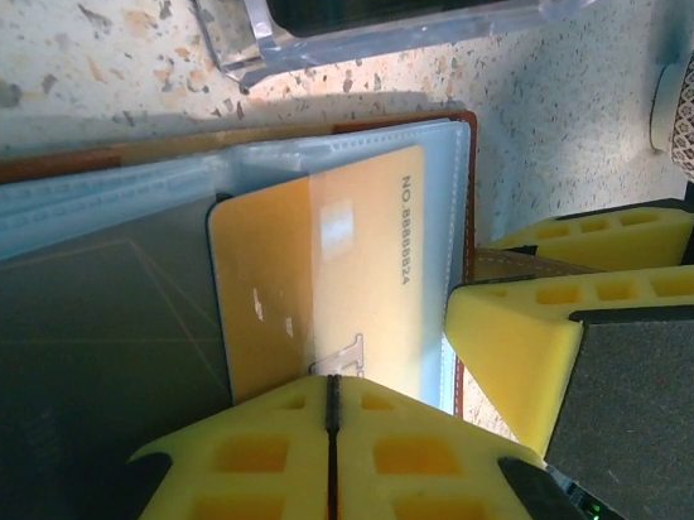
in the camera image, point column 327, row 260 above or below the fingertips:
above
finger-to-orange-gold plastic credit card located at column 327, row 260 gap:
1.1 inches
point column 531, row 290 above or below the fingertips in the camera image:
above
